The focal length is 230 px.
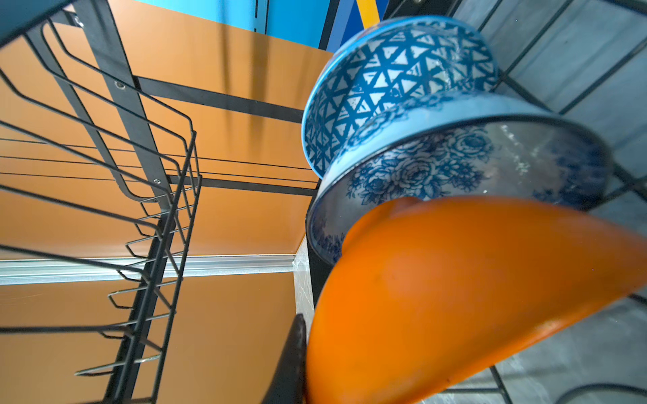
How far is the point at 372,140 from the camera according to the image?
7.7 cm

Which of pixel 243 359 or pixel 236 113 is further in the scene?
pixel 243 359

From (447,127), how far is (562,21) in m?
0.12

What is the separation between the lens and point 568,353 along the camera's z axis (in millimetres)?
108

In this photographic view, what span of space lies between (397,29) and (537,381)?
18.3cm

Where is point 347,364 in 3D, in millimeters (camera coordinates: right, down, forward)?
(8, 40, 58)

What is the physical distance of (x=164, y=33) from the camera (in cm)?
24.9

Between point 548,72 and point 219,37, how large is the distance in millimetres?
291

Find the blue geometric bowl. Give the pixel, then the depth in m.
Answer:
[385,80], 0.135 m

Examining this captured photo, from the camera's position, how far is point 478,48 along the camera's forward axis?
0.11 metres

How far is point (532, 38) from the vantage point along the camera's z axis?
0.13m

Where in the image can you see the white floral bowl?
[455,164]

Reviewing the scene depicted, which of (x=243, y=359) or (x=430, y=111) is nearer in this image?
(x=430, y=111)

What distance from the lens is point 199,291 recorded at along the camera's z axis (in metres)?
0.66

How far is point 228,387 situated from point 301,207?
0.45 metres

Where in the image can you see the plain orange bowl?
(455, 297)

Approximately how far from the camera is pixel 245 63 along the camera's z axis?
0.28 metres

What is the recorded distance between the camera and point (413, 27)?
0.11 meters

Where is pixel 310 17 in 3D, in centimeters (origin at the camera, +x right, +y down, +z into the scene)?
(-0.6, -18.8, 25.4)

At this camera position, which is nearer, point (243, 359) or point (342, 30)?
point (342, 30)
